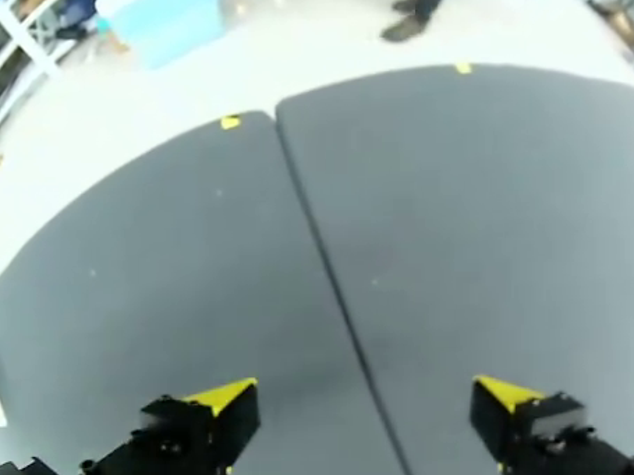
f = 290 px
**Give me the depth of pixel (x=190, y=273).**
Roughly 0.241m.

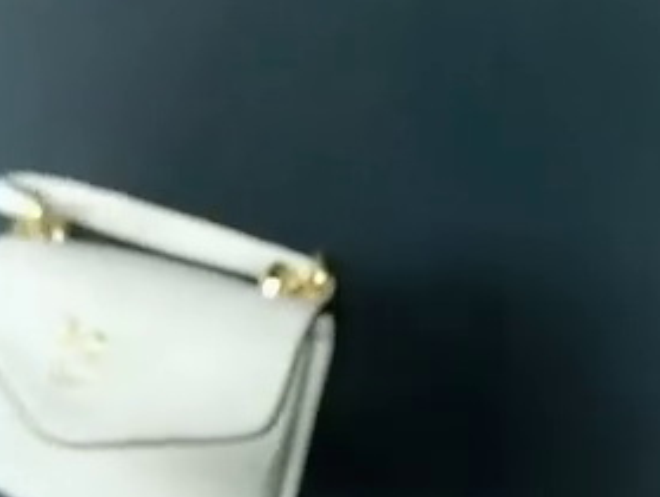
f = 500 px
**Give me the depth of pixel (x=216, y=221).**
Roughly 0.259m.

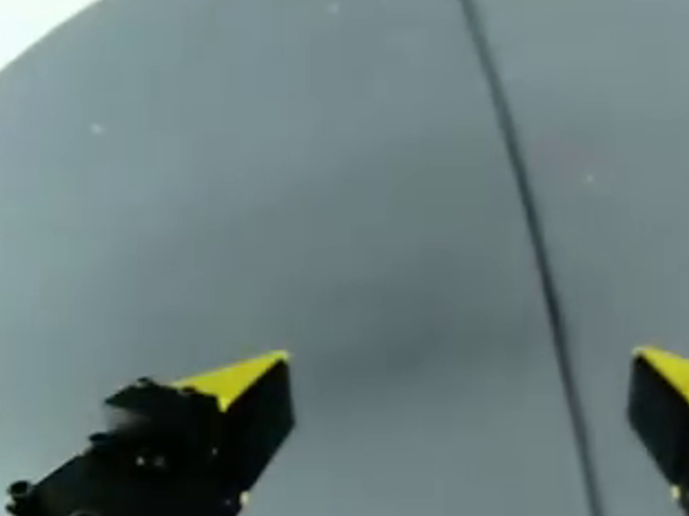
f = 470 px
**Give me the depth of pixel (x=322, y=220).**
Roughly 0.228m.

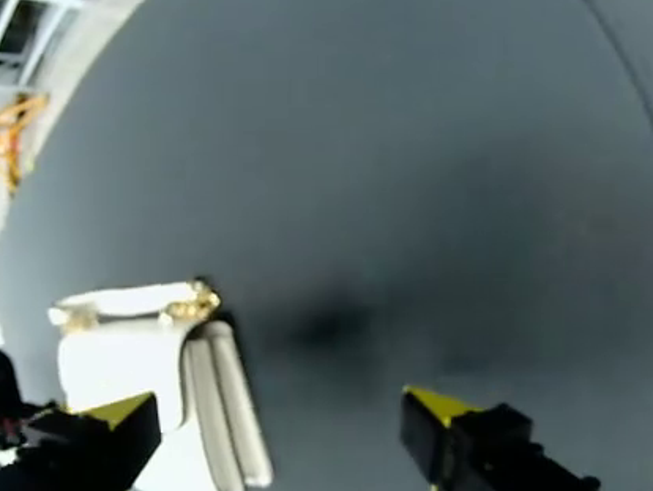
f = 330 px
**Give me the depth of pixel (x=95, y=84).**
Roughly 0.269m.

